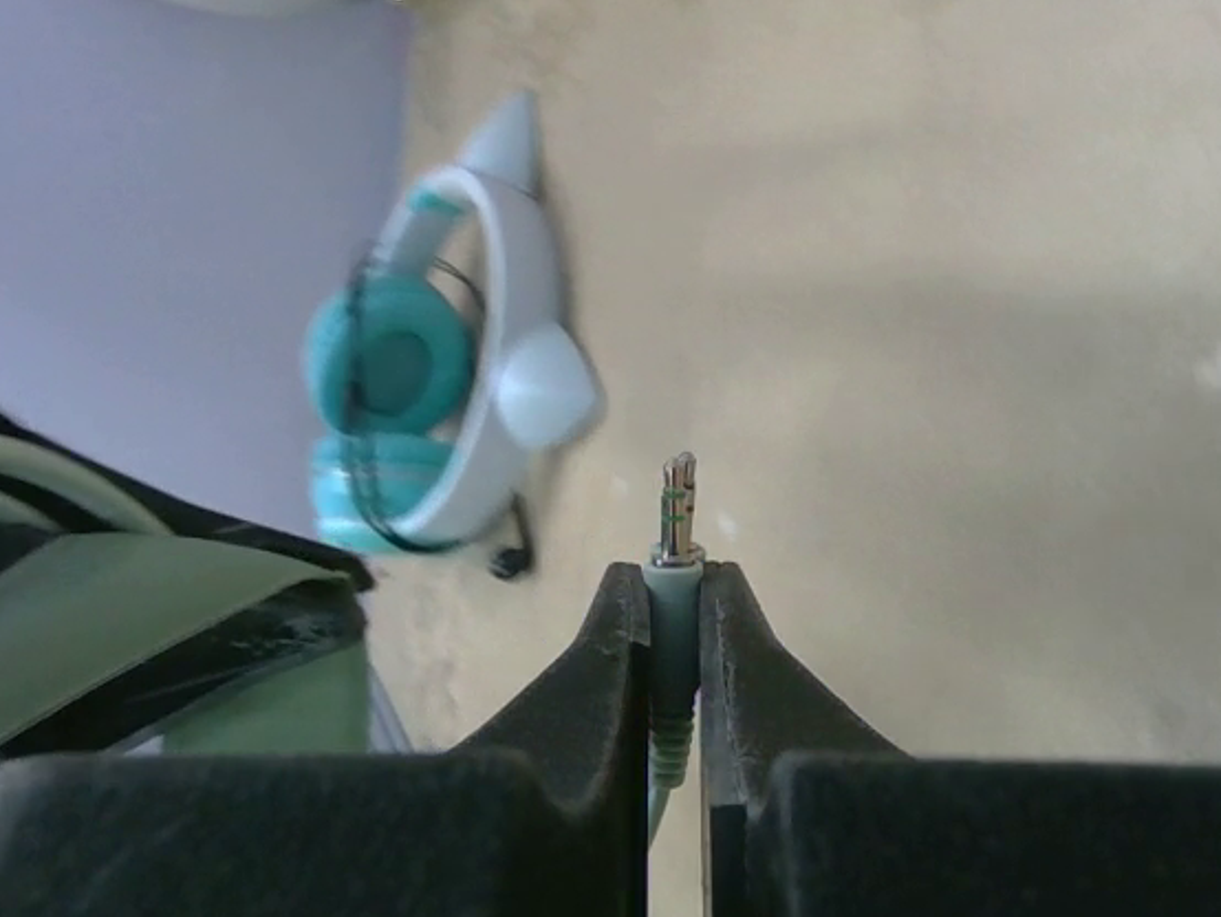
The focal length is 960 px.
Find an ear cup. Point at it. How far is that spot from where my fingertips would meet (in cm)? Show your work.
Where the fingertips would meet: pixel (677, 581), depth ≈ 15.0 cm
Ear cup: pixel (406, 455), depth ≈ 41.7 cm
Forward = object depth − fingertip depth = 41.7 − 15.0 = 26.7 cm
Right of the fingertips ≈ -12.1 cm
Down from the fingertips ≈ -2.7 cm
Distance = √(forward² + right² + down²) = √(26.7² + (-12.1)² + (-2.7)²) = 29.4 cm
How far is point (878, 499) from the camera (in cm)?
21.7
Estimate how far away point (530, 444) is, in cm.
37.2
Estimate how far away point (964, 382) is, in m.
0.195
